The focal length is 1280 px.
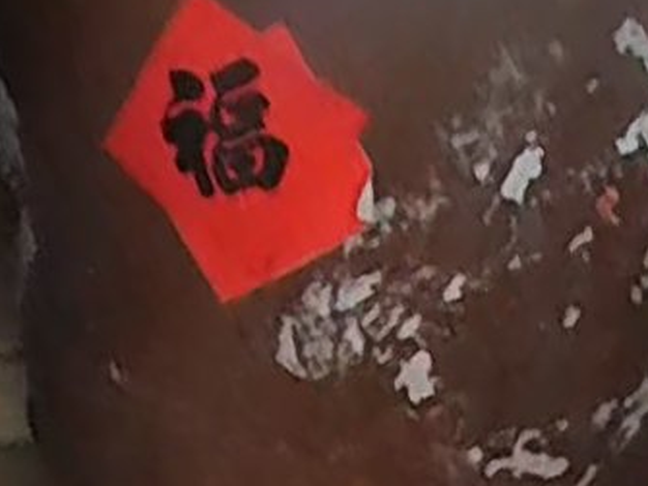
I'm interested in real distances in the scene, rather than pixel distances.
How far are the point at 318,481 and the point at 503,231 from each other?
208mm

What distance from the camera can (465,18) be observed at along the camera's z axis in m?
0.654

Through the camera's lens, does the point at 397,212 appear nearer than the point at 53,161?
Yes

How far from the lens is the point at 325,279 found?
729 millimetres

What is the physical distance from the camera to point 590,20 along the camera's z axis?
2.197ft

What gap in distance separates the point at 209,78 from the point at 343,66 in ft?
0.247

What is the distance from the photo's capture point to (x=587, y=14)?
0.667 meters

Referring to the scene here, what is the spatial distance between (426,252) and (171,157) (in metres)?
0.154

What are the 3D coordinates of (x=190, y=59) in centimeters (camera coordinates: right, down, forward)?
(-7.3, -10.1, 70.0)

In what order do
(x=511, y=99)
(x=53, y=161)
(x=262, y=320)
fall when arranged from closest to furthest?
(x=511, y=99) < (x=262, y=320) < (x=53, y=161)

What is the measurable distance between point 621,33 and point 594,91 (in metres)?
0.035

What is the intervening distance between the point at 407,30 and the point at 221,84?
0.355 ft

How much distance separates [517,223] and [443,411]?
0.126 metres

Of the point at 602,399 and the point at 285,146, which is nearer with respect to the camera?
the point at 285,146

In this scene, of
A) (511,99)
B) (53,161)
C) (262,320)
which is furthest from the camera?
(53,161)

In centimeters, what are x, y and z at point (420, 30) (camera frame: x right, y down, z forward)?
(5.0, -11.0, 65.7)

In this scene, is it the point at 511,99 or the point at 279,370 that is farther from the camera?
the point at 279,370

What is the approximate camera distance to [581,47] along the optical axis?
676 millimetres

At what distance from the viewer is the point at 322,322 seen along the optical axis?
0.743 meters

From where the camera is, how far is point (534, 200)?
71.6cm

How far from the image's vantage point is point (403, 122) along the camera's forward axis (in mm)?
679

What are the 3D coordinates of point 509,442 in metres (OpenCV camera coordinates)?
(0.113, 0.121, 0.787)

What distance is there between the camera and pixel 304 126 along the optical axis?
0.693m
